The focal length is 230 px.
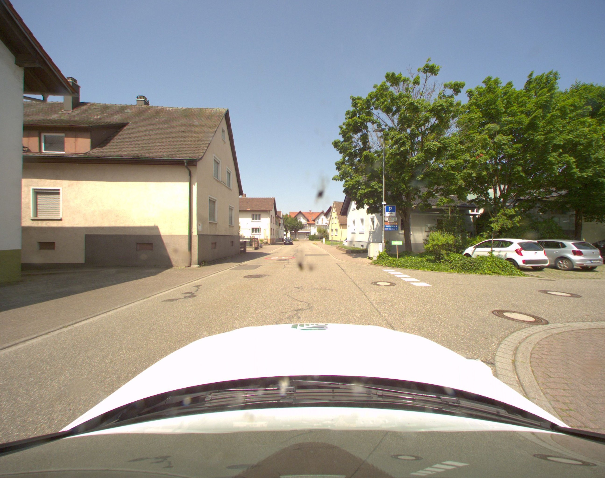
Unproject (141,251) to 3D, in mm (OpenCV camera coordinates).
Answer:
(-8421, 684, 11520)

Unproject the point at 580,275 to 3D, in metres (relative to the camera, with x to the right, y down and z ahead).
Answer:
(11.63, 1.57, 9.60)

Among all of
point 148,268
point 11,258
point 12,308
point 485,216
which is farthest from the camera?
point 485,216

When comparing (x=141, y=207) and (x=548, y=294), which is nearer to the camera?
(x=548, y=294)

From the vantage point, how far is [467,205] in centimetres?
2067

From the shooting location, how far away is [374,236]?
848 inches

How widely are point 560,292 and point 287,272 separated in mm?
8700

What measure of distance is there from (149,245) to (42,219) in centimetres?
515

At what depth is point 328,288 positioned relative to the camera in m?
6.77

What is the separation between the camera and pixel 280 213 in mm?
66289

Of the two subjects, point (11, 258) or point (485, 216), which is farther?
point (485, 216)

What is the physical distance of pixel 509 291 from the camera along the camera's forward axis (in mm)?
6266

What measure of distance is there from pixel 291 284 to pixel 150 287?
14.4ft

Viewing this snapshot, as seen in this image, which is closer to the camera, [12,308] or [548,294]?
[12,308]

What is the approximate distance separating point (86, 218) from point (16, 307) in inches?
333

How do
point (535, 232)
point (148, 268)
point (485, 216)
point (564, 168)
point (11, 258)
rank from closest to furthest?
point (11, 258) → point (148, 268) → point (564, 168) → point (535, 232) → point (485, 216)

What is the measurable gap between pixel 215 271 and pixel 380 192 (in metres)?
10.7

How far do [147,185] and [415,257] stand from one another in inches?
586

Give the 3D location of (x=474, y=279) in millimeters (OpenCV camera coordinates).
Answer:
(6079, 1488, 8224)

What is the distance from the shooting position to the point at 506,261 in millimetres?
9503

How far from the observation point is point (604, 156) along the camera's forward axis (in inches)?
471

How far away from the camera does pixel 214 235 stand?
1386 cm

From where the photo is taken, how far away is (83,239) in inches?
447
